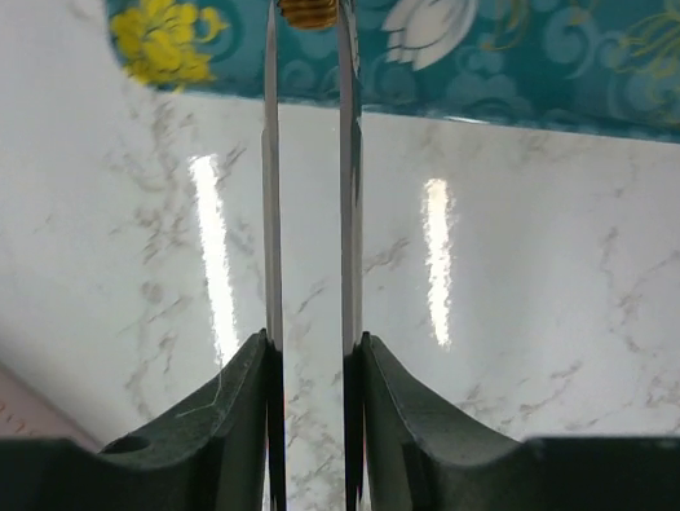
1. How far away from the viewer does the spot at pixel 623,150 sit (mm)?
232
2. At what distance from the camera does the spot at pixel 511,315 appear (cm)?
25.7
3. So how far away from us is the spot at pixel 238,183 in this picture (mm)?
252
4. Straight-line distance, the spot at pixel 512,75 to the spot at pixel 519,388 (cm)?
15.6
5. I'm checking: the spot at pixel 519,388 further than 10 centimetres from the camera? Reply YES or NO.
YES.
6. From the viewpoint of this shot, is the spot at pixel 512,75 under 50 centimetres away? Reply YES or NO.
YES.
